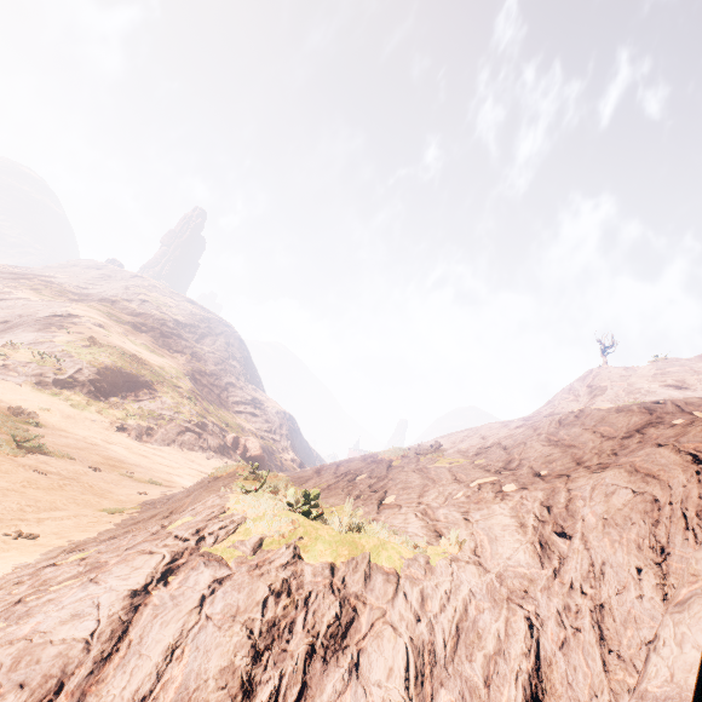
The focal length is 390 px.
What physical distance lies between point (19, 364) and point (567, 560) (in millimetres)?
33271

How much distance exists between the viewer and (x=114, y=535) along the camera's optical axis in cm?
800

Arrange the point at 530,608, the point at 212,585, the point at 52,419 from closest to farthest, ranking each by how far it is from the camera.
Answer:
the point at 212,585 → the point at 530,608 → the point at 52,419

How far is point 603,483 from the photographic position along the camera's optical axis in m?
6.88

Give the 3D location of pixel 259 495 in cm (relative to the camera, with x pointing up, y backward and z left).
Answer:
(-251, -681, 159)

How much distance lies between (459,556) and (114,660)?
14.6 ft

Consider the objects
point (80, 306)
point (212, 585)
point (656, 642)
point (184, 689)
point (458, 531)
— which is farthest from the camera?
point (80, 306)

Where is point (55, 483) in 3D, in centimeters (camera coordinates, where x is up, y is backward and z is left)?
(-420, -1244, 941)

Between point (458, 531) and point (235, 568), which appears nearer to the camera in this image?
point (235, 568)

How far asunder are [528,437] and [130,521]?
35.8ft

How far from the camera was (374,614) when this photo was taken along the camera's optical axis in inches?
180

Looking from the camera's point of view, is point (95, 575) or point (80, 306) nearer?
point (95, 575)

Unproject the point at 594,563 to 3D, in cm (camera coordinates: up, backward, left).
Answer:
(-311, -578, -357)

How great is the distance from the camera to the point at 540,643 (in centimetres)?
494

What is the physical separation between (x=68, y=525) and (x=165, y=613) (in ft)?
23.0

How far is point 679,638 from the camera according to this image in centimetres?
423

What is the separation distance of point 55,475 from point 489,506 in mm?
14068

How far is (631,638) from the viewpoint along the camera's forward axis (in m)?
4.99

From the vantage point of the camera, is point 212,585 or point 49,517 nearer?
point 212,585

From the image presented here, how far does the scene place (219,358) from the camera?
6794 cm

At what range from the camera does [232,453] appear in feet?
131

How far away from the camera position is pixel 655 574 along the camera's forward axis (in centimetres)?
545

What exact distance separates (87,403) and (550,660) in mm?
31385
